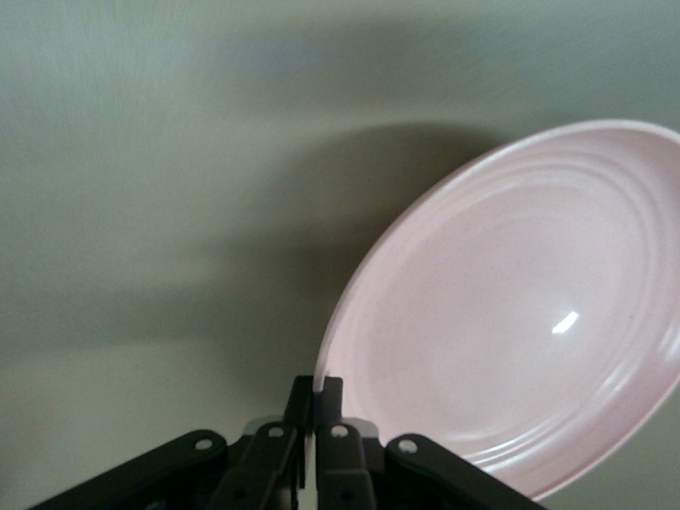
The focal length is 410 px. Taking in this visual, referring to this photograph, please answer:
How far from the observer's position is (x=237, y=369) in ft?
0.768

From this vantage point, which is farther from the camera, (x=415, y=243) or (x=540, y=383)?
(x=540, y=383)

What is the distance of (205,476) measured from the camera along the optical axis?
0.351ft

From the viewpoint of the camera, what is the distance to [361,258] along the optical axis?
0.213m

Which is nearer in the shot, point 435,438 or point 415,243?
point 415,243

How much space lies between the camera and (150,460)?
0.105 meters

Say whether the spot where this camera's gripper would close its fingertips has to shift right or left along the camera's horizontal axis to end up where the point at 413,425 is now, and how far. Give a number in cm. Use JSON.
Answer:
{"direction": "right", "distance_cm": 4.6}

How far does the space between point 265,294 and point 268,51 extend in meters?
0.114

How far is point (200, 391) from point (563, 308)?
203mm

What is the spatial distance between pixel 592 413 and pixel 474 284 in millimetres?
114

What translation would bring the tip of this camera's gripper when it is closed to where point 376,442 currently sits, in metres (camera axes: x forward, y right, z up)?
(-0.041, 0.020, 0.007)

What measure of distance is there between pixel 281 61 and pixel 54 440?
0.249 meters

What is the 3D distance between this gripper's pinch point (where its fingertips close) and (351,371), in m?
0.026

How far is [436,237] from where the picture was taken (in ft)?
0.553

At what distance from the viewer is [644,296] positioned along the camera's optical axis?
20.5 centimetres

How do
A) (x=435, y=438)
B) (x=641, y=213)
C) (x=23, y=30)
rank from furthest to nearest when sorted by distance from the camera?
(x=435, y=438), (x=641, y=213), (x=23, y=30)

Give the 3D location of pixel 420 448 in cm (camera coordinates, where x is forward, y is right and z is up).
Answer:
(11.0, 2.1, -5.1)

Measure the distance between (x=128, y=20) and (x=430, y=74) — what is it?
0.122 metres

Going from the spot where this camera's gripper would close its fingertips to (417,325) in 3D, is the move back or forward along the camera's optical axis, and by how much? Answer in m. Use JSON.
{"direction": "forward", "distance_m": 0.024}

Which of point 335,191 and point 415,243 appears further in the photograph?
point 335,191

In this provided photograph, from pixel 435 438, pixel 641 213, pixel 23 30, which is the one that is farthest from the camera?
pixel 435 438

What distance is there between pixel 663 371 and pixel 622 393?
0.023 m

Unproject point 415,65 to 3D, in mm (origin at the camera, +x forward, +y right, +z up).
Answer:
(175, 31, 83)

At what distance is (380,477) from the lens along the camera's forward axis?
109 mm

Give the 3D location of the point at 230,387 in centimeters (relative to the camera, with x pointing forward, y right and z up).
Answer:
(23.9, -6.6, -7.4)

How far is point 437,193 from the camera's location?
0.476 feet

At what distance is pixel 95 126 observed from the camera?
0.558 feet
